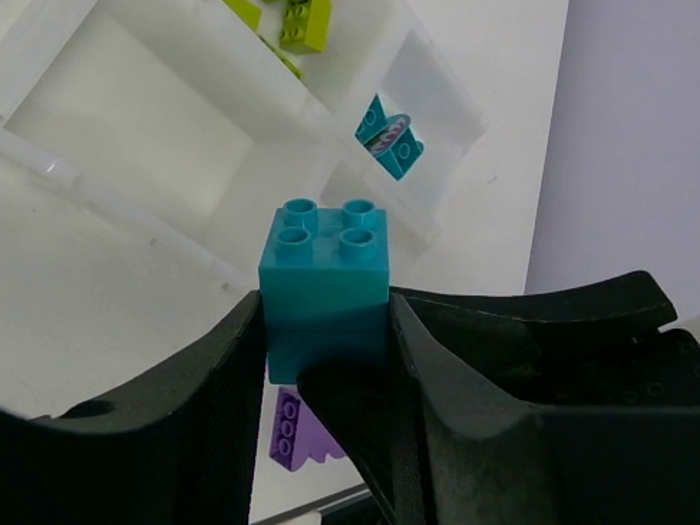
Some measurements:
How long would a straight line from the spot at pixel x=531, y=343 to the white tray at x=29, y=145 be?
Answer:
239 mm.
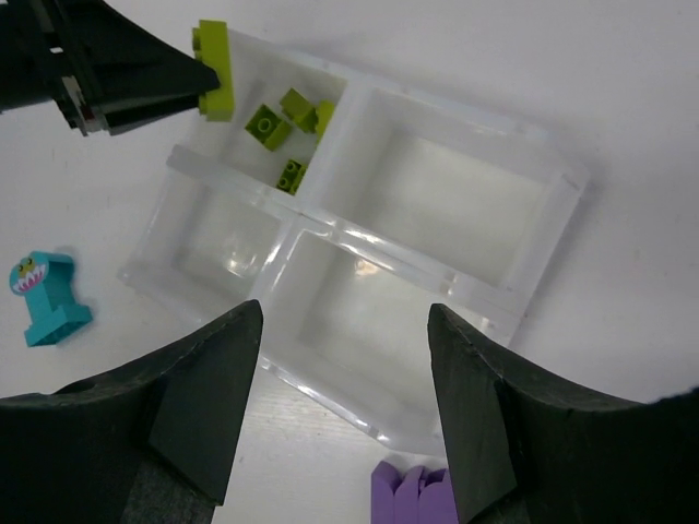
How long would a straight line from the teal brick at x=46, y=297 to the tray at x=544, y=253 be?
Answer:
506 mm.
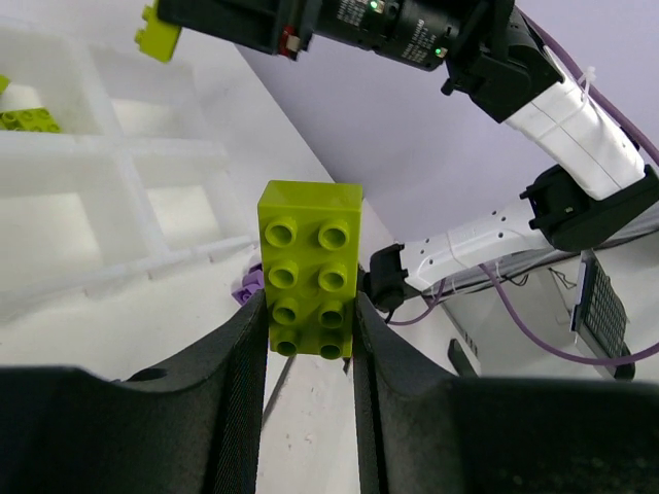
How long would a straight line from the spot at pixel x=358, y=324 to the long lime green brick at x=309, y=268 be?
Answer:
24 mm.
